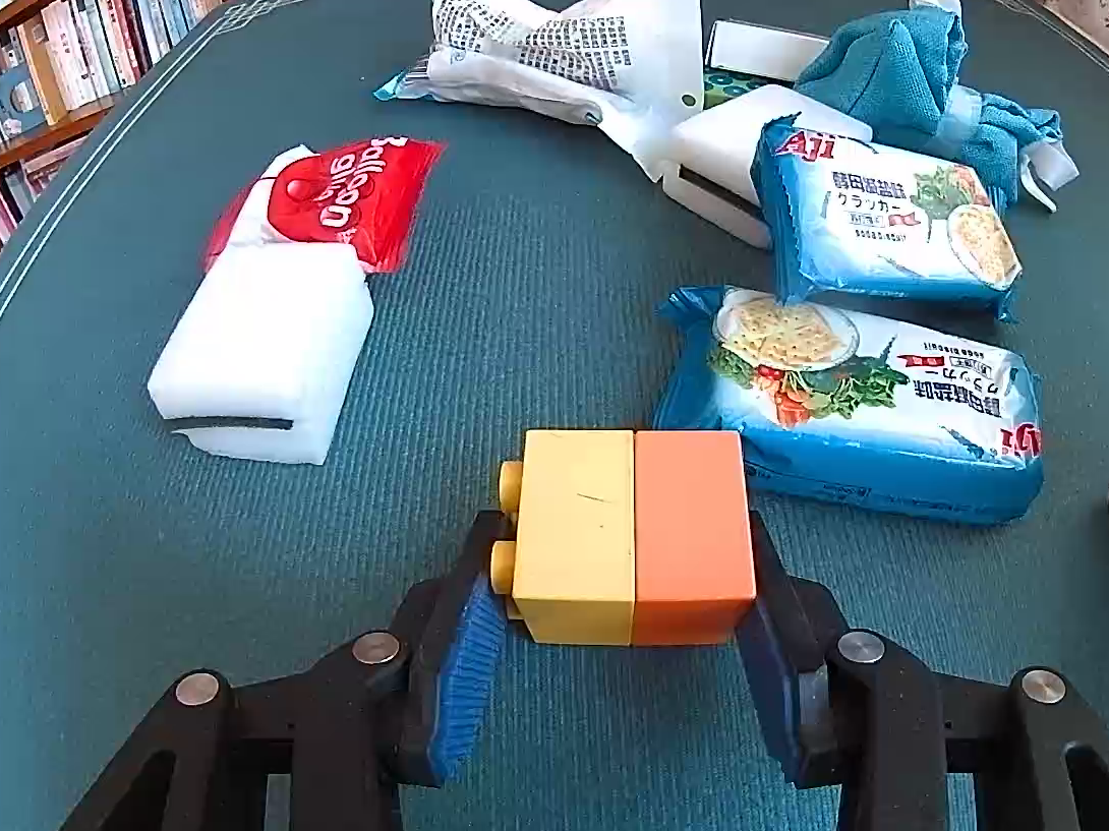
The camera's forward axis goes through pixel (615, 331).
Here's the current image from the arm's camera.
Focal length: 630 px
What translation vector, in centimetres, points from the camera to the white sponge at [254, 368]? Axes: x right, y down, z forward. Answer: (-8.3, 0.1, 12.3)
